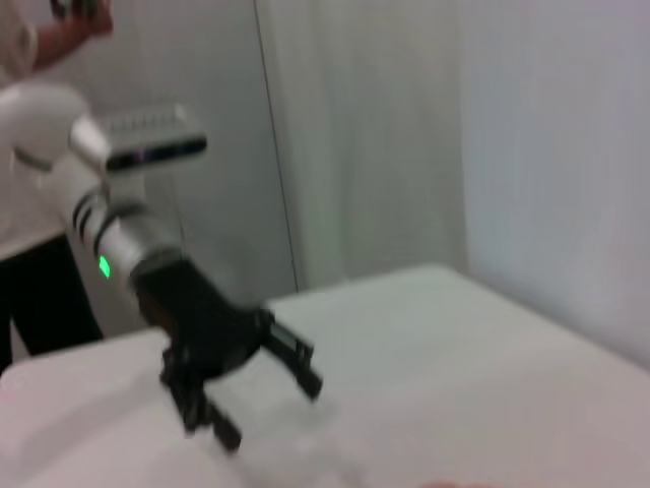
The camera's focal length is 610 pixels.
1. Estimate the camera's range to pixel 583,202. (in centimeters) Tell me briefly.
From the viewpoint of this photo, pixel 583,202 is 68.3 centimeters away.
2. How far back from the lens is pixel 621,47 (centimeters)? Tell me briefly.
The camera sees pixel 621,47 at a depth of 59.3 centimeters.
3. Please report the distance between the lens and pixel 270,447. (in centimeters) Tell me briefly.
The camera sees pixel 270,447 at a depth of 54.5 centimeters.
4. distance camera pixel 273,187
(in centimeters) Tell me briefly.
The camera sees pixel 273,187 at a depth of 177.9 centimeters.
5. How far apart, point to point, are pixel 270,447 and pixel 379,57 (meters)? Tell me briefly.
The distance separating pixel 270,447 and pixel 379,57 is roughly 0.723 meters.
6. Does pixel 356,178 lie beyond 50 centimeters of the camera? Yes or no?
yes
